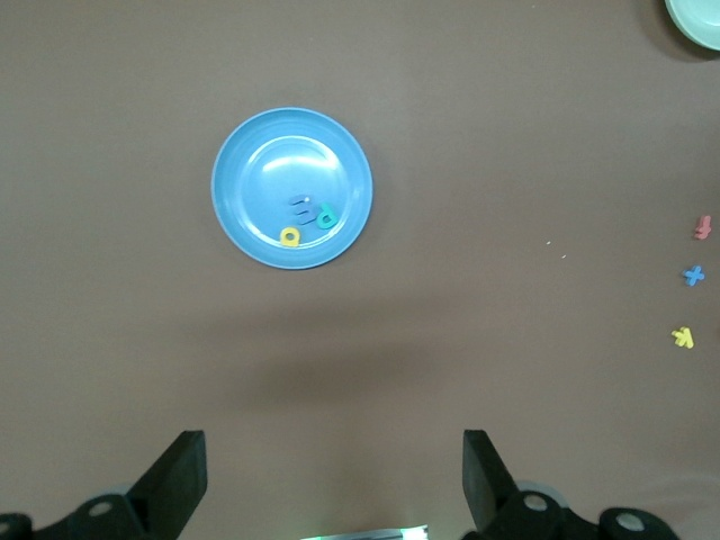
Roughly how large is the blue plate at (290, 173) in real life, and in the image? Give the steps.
Actual span ≈ 19.8 cm
Edge pixels: (291, 108), (291, 268)
Apparent span = 268 - 108 = 160 px
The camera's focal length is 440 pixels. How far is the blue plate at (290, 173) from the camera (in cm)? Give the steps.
Distance = focal length × actual span / apparent span = 440 × 19.8 / 160 = 54.5 cm
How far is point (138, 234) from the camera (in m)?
0.56
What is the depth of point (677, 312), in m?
0.64
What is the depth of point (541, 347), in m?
0.63
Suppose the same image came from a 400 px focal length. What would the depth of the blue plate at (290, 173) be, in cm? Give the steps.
Distance = focal length × actual span / apparent span = 400 × 19.8 / 160 = 49.5 cm
